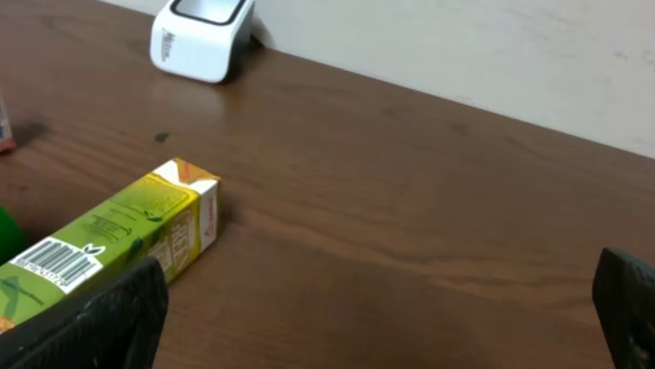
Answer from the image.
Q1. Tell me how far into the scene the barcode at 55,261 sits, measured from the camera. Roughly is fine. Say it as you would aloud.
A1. twenty centimetres

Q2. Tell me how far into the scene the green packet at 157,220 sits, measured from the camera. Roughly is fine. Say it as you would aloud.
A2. twenty-three centimetres

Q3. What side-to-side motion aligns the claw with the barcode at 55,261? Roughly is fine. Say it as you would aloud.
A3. left fifteen centimetres

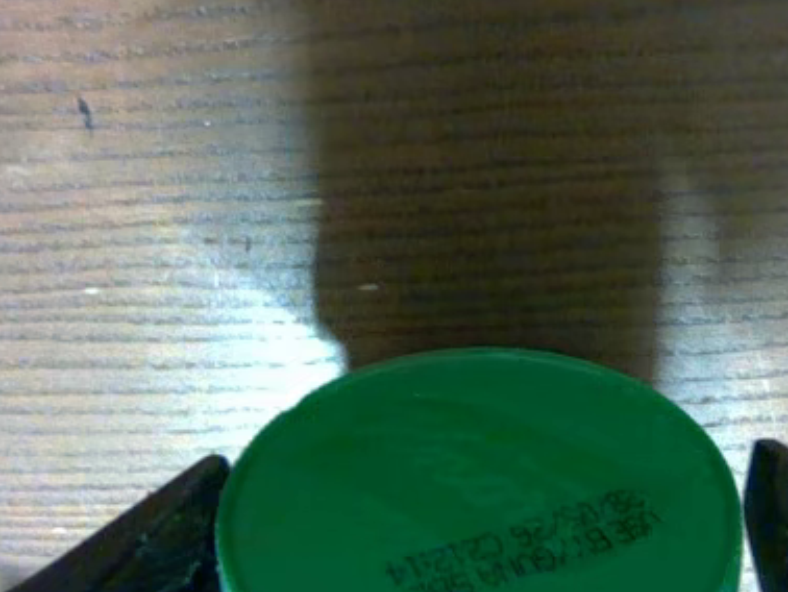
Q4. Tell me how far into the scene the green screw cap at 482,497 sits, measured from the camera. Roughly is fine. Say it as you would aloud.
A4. eight centimetres

